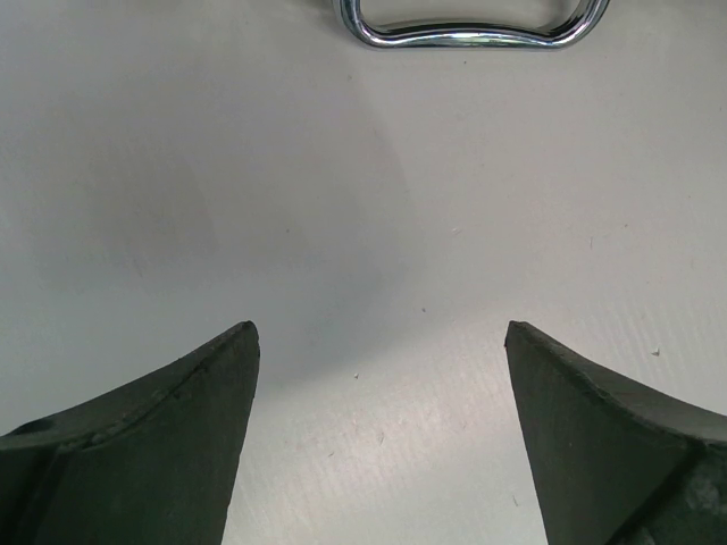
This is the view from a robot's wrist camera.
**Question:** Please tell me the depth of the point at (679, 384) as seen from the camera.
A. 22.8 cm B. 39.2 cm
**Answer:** A

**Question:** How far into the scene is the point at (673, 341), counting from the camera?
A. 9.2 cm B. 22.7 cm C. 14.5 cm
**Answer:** B

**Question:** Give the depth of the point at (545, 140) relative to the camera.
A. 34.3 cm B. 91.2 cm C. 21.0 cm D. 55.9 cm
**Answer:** C

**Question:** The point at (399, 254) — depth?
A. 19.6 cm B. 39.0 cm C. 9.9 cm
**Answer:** A

